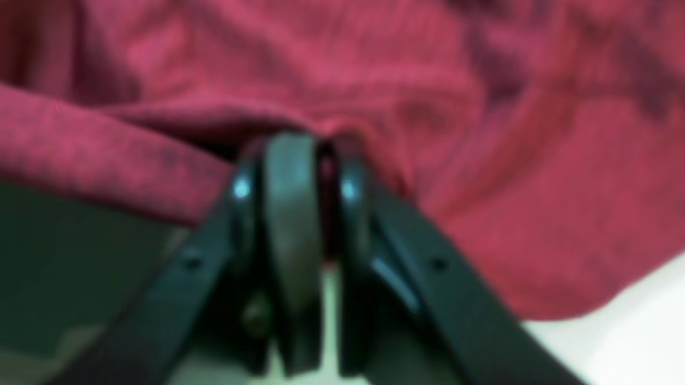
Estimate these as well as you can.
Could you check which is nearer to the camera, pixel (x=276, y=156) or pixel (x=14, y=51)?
pixel (x=276, y=156)

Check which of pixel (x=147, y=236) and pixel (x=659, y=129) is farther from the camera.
pixel (x=659, y=129)

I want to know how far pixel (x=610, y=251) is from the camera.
about 17.4 centimetres

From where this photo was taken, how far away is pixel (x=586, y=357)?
about 17.3 centimetres

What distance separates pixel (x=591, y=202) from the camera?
about 17.7 centimetres

